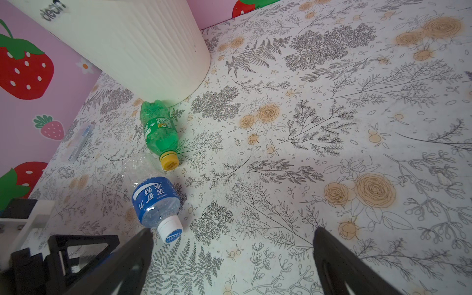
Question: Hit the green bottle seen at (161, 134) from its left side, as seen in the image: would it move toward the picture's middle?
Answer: yes

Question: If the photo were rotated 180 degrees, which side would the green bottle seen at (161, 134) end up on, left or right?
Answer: right

